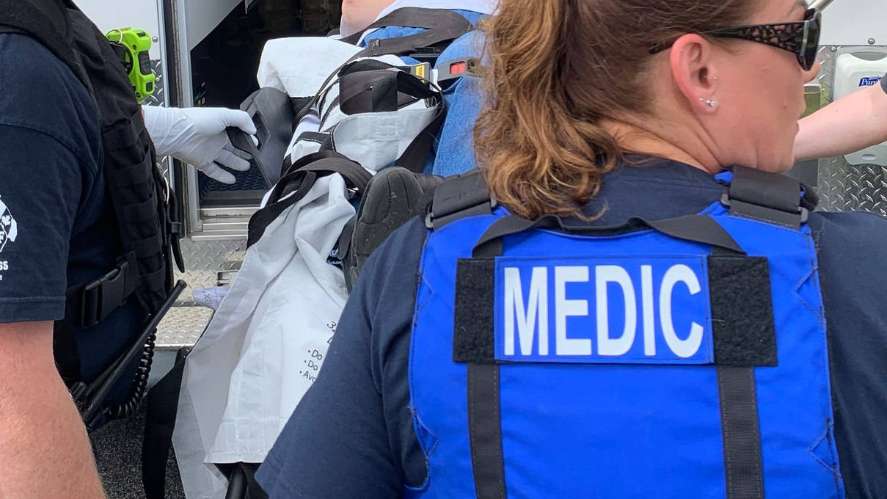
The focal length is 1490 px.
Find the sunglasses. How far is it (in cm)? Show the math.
Location: (773, 37)
Endpoints: (648, 50), (820, 36)
Span in pixels = √((820 - 648)² + (50 - 36)²) = 173 px
Actual span ≈ 15.9 cm
Depth = focal length × actual span / span in pixels = 1490 × 15.9 / 173 = 136.9 cm
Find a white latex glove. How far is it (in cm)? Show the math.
Location: (199, 137)
Endpoints: (144, 117), (250, 163)
Span in pixels = √((250 - 144)² + (163 - 117)²) = 116 px
Actual span ≈ 18.8 cm
Depth = focal length × actual span / span in pixels = 1490 × 18.8 / 116 = 241.5 cm
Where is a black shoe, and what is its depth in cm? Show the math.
Location: (384, 213)
Endpoints: (342, 268), (414, 174)
Span in pixels = √((414 - 342)² + (268 - 174)²) = 118 px
Actual span ≈ 15.5 cm
Depth = focal length × actual span / span in pixels = 1490 × 15.5 / 118 = 195.7 cm
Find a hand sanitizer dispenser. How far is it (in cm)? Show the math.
Location: (859, 78)
Endpoints: (857, 48), (877, 165)
Span in pixels = √((877 - 857)² + (165 - 48)²) = 119 px
Actual span ≈ 23.6 cm
Depth = focal length × actual span / span in pixels = 1490 × 23.6 / 119 = 295.5 cm
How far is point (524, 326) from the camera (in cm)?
132.7
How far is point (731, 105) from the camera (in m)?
1.38
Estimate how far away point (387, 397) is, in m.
1.37
